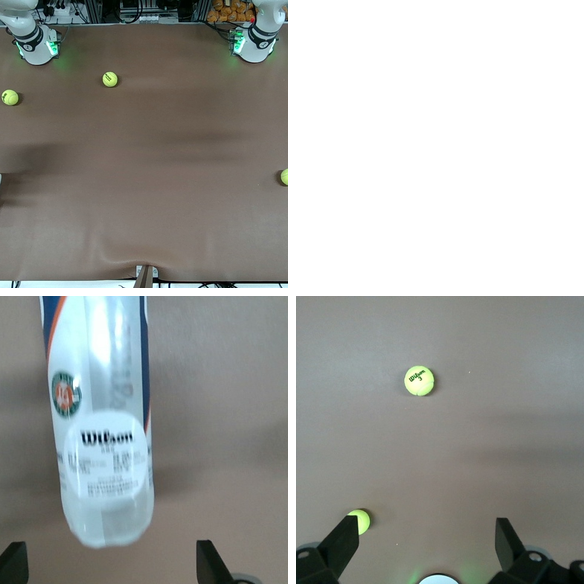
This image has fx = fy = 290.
Operator: Need depth of point (131,524) from the camera. Answer in cm.
Robot: 21.5 cm, roughly.
Operator: Say the depth of the can near (103,410). Answer in cm.
Robot: The camera is 18.5 cm from the can near (103,410).
Operator: checking depth order, point (132,463) or point (173,451) nearer the camera?
Robot: Point (132,463) is closer.
Operator: Does point (210,357) or point (105,496) sit farther from the camera?
Robot: Point (210,357) is the farther one.
Operator: For this image, determine the depth of point (120,336). Answer in cm.
Robot: It's about 17.7 cm away.
